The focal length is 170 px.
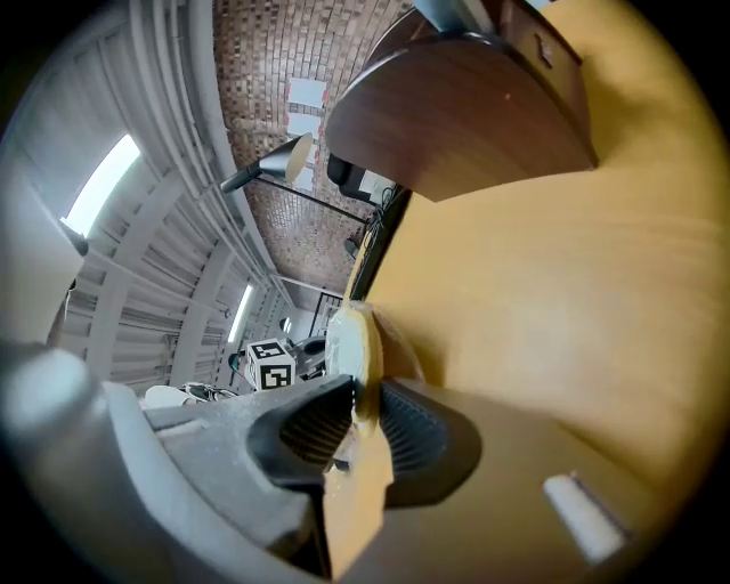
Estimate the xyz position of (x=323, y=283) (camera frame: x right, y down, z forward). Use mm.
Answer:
(-1184, -206, 4605)

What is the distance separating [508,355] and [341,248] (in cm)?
287.2

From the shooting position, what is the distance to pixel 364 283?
1.087 ft

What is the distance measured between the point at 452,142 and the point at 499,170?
32 millimetres

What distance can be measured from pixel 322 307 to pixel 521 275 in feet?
16.386

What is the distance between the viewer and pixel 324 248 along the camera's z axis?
2.905m

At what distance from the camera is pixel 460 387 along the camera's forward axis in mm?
81

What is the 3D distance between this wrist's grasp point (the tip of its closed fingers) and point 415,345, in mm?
57

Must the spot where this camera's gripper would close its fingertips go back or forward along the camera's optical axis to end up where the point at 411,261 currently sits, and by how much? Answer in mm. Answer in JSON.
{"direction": "forward", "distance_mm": 87}

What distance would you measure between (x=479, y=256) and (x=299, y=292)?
5319mm

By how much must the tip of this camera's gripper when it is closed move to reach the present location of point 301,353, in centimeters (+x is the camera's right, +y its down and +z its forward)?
(-12.4, 7.2, 21.8)

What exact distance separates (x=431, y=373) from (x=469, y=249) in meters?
0.091

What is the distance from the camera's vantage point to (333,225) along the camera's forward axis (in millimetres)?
2295

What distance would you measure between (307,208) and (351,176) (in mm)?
1144

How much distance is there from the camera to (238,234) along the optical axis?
96.38 inches

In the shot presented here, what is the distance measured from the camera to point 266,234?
9.276 feet

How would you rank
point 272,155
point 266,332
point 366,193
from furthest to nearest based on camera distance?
point 266,332, point 366,193, point 272,155

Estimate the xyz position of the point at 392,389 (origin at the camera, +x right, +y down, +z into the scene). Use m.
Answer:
(0.014, 0.055, 0.087)

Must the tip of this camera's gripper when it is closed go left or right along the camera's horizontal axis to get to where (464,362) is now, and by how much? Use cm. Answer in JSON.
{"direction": "right", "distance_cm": 6.2}

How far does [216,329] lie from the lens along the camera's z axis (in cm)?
301.8

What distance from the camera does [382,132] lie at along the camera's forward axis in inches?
3.31

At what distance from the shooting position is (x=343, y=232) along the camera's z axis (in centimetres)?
239.8

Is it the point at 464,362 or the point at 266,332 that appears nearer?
the point at 464,362

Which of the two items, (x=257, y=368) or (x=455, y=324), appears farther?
(x=257, y=368)

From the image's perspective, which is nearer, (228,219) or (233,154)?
(233,154)

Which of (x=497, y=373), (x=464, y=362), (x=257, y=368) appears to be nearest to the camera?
(x=497, y=373)

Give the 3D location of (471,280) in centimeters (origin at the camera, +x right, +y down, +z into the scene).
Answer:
(6.6, -0.7, 9.8)
